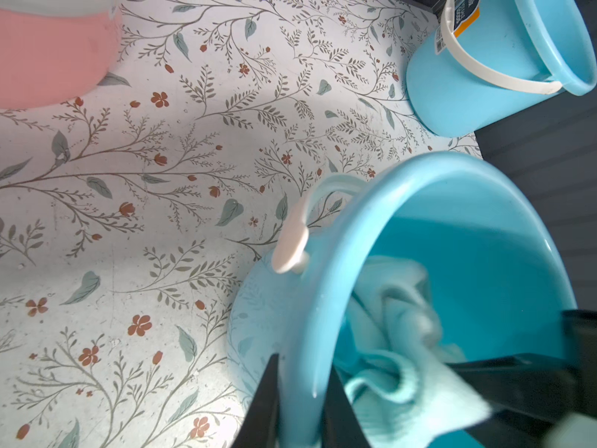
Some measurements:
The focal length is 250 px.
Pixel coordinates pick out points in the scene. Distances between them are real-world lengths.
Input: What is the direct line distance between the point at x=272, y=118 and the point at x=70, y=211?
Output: About 22 cm, straight-line.
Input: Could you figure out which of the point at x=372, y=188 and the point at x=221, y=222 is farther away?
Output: The point at x=221, y=222 is the more distant one.
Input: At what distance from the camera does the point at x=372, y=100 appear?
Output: That's 40 cm.
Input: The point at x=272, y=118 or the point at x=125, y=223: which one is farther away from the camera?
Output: The farther one is the point at x=272, y=118.
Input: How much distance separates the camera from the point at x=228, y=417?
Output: Somewhere near 22 cm.
